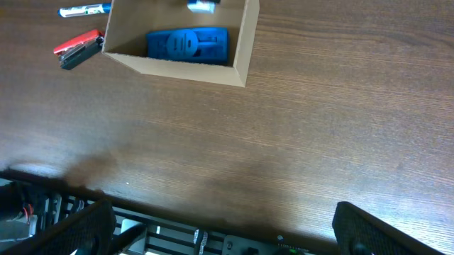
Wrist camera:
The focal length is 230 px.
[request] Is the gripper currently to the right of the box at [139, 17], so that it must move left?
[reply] yes
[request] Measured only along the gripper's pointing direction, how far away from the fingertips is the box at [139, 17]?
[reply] approx. 34.1 cm
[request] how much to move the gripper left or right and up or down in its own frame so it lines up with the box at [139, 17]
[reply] left: 14.2 cm; up: 7.9 cm
